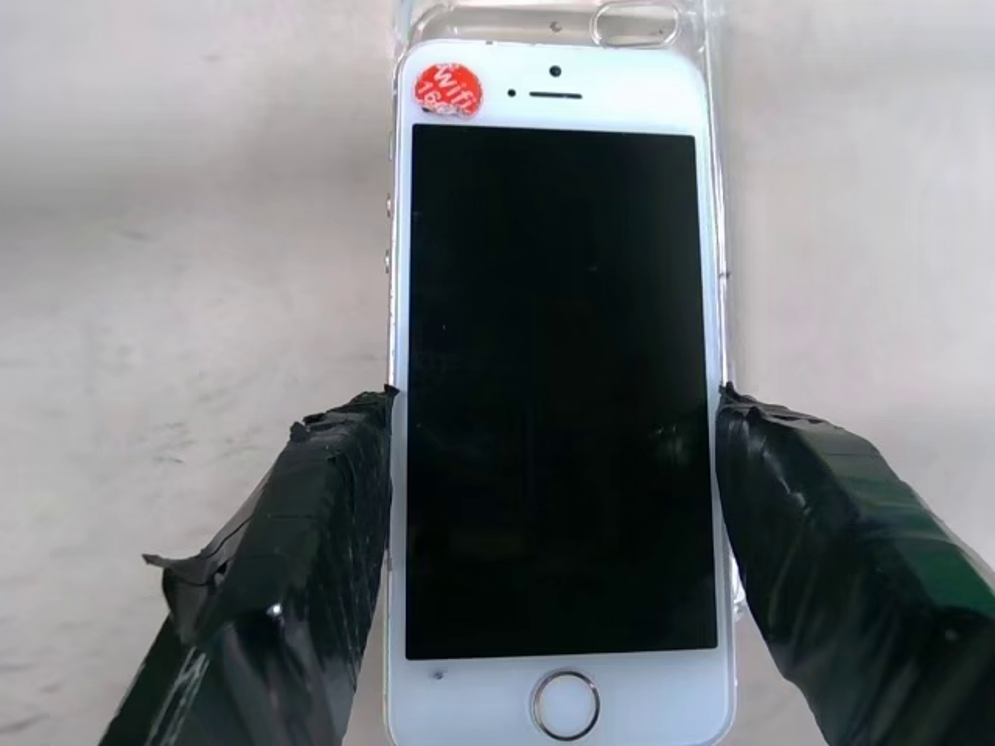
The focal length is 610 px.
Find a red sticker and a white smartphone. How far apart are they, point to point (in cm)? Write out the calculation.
Red sticker: pixel (446, 89), depth ≈ 10.6 cm
White smartphone: pixel (596, 210), depth ≈ 10.6 cm
Offset across the image ≈ 3.4 cm
Depth offset = 10.6 − 10.6 = 0.0 cm
Total distance = √(offset across the image² + depth offset²) = √(3.4² + 0.0²) = 3.4 cm
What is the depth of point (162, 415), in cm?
10.4
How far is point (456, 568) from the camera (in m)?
0.096
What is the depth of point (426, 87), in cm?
10.6
